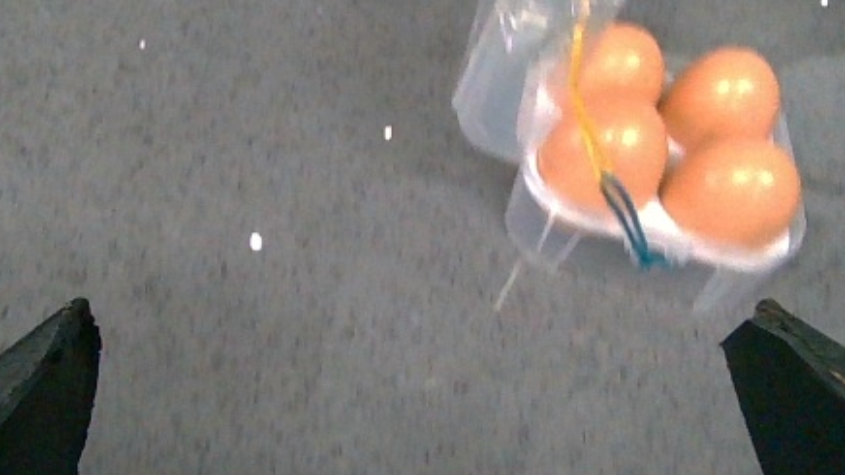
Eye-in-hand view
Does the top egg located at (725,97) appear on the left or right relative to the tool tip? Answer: right
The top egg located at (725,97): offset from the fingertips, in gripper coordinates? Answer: right: 13.3 cm, down: 5.1 cm and forward: 18.1 cm
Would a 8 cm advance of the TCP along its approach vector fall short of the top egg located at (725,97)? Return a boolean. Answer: true
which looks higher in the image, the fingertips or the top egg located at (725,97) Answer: the top egg located at (725,97)
